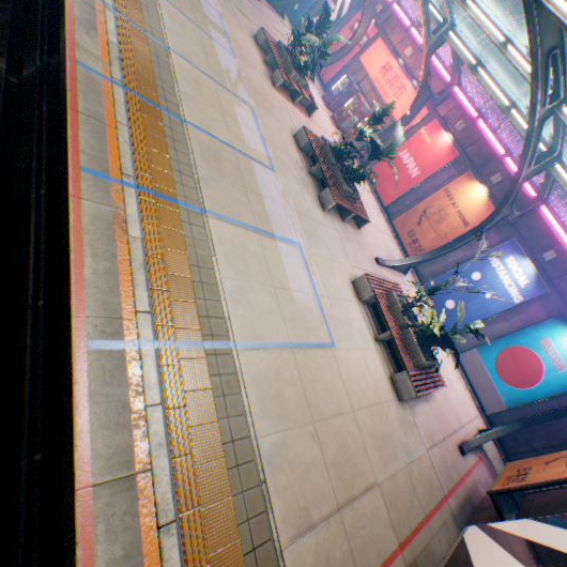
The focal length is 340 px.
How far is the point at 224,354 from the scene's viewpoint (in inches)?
235

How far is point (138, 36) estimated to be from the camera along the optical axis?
356 inches

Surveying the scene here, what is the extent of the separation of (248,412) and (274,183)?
7115mm

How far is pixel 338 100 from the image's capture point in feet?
67.5

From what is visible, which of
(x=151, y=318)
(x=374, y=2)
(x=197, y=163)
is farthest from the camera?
(x=374, y=2)

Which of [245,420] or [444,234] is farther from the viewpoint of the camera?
[444,234]

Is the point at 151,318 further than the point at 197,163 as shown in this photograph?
No

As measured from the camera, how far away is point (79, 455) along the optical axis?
3.91m

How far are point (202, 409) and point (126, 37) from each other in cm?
900

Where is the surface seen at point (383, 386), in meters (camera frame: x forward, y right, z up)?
(9.31, 2.79, -2.85)

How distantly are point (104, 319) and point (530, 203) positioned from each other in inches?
594

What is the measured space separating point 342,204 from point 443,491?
30.5 ft

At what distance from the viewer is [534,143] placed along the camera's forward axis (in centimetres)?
931

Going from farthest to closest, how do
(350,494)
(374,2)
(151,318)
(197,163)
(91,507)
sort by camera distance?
1. (374,2)
2. (197,163)
3. (350,494)
4. (151,318)
5. (91,507)

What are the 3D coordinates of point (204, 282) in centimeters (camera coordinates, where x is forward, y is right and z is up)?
(648, -144, 1)

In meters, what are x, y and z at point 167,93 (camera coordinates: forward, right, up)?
(8.73, -2.87, 4.76)

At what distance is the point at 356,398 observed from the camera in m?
8.12

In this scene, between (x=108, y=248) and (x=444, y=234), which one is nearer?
(x=108, y=248)

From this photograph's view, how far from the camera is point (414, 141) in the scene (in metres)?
17.7

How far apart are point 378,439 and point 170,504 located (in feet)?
17.1

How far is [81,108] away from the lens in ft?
21.1

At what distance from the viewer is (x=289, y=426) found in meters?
6.19

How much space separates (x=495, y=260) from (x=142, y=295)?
14532mm
